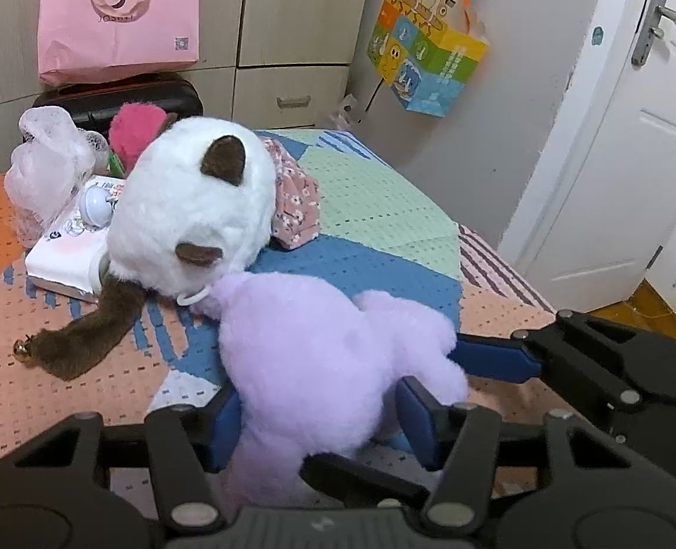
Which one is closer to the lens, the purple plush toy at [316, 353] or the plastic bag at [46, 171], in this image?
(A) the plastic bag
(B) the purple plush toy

(B) the purple plush toy

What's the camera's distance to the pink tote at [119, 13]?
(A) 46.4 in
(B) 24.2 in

(B) 24.2 in

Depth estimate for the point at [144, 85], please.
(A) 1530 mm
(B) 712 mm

(B) 712 mm

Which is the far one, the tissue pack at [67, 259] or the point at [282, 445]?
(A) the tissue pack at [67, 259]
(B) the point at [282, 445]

(A) the tissue pack at [67, 259]

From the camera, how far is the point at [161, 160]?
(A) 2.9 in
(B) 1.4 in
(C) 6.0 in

(C) 6.0 in

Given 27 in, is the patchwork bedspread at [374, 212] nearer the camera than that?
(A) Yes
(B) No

(A) Yes

